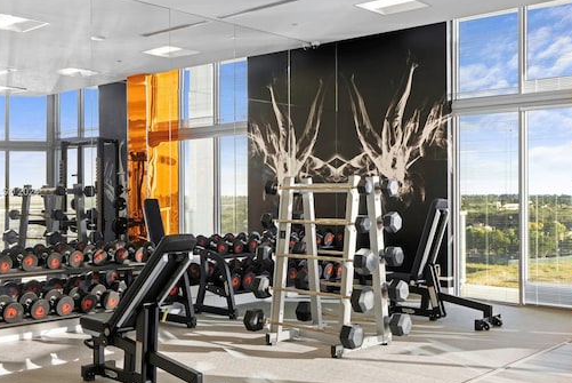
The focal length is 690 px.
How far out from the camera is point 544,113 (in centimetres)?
636

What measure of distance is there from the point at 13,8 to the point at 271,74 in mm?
2765

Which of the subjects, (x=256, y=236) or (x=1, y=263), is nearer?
(x=1, y=263)

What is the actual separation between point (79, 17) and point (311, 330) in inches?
122

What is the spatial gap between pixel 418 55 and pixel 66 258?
412 centimetres

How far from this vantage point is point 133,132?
5.94 m

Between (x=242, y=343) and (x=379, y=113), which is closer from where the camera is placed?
(x=242, y=343)

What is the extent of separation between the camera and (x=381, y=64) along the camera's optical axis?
741 centimetres

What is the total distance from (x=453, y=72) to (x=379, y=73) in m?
0.85

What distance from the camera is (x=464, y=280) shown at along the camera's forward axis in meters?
6.92

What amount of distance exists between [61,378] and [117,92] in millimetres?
2652

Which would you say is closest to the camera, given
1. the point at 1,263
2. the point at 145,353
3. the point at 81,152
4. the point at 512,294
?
the point at 145,353

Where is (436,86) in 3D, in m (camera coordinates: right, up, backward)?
(1.52, 1.06, -6.99)

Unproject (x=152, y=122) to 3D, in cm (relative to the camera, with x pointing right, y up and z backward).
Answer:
(-118, 60, -603)

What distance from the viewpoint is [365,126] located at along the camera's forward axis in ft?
24.7

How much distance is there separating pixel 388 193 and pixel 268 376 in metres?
1.39

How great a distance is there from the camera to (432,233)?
18.0ft

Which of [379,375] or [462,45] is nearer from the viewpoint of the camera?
[379,375]

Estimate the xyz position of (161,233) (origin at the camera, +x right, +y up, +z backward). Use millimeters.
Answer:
(-1095, -372, -6013)

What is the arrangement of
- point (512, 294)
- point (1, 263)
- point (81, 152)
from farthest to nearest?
point (512, 294) > point (81, 152) > point (1, 263)

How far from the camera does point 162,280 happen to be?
346 centimetres

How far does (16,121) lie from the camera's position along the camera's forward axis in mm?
4966

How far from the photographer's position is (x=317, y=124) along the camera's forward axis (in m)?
7.68
